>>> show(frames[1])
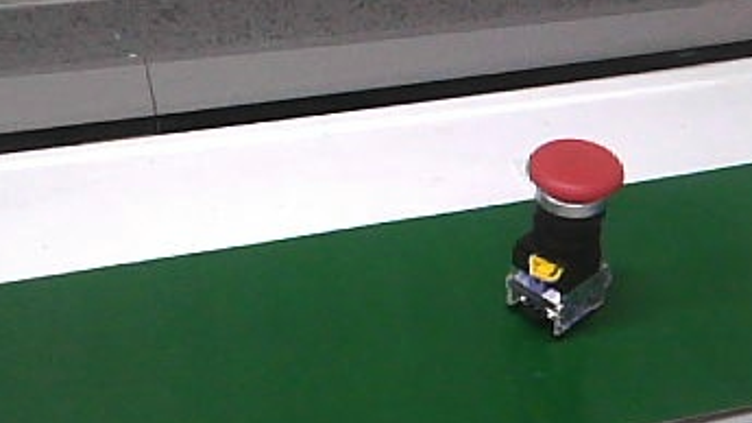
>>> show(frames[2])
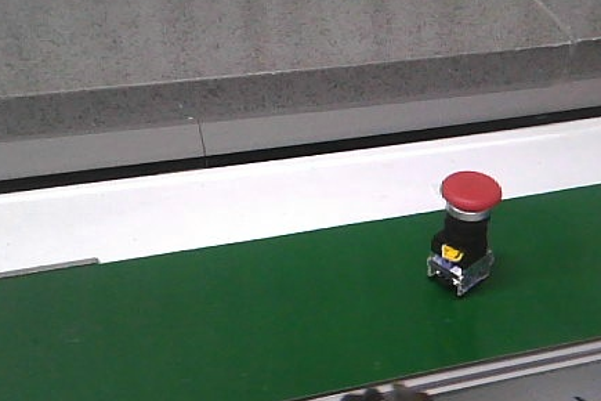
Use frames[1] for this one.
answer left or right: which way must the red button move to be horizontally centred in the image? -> left
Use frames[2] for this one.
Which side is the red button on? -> right
